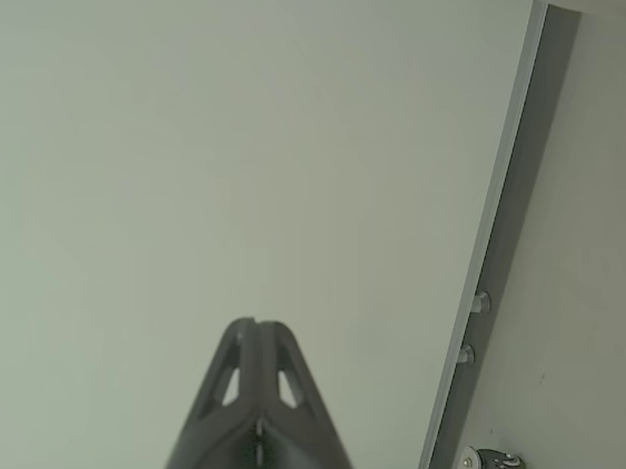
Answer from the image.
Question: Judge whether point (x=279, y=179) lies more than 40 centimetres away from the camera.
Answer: Yes.

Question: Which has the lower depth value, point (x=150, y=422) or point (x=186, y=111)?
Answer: point (x=186, y=111)

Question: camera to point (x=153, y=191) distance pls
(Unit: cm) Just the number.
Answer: 65

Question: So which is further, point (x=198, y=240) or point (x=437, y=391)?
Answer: point (x=437, y=391)

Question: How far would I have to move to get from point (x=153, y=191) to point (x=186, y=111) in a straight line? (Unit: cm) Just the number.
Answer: 10

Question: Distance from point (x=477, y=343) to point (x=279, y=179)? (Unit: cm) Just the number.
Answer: 45

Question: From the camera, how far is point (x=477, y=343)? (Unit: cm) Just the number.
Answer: 90

